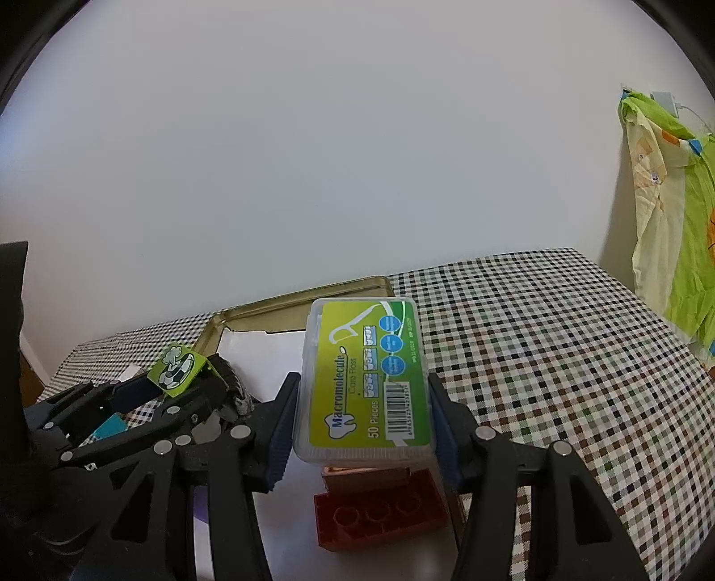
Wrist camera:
### Does the checkered tablecloth near <558, 357> sit beyond the 300 millimeters mark from the camera? Write 1 for yes and 0 for no.
0

### Does the spot at pixel <343, 432> sit beyond the 40 millimeters mark from the camera? Write 1 for yes and 0 for no.
1

### Does the spot at pixel <330, 188> sit beyond the 100 millimeters mark from the camera? Write 1 for yes and 0 for no.
1

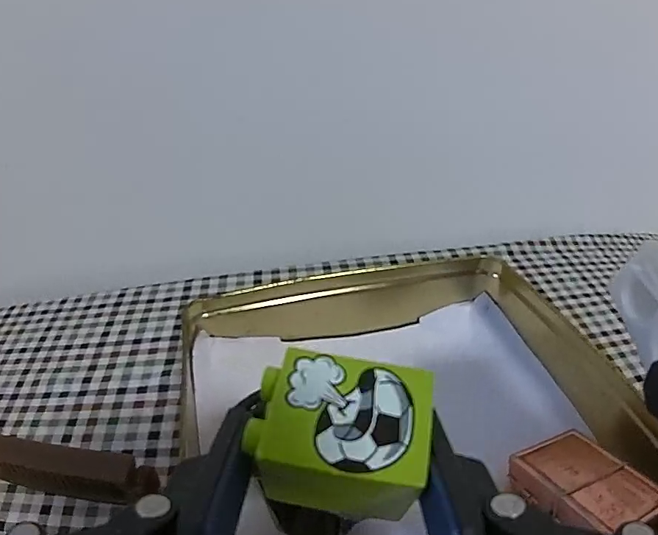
### Does the green toy block near <348, 441> sit beyond the 41 millimeters mark from the camera? Write 1 for yes and 0 for no.
1

### Does the brown bar near <65, 467> sit beyond the 100 millimeters mark from the camera? Write 1 for yes and 0 for no.
1

### Does the gold tin tray near <344, 283> sit beyond the 600 millimeters mark from the camera? Write 1 for yes and 0 for no.
0

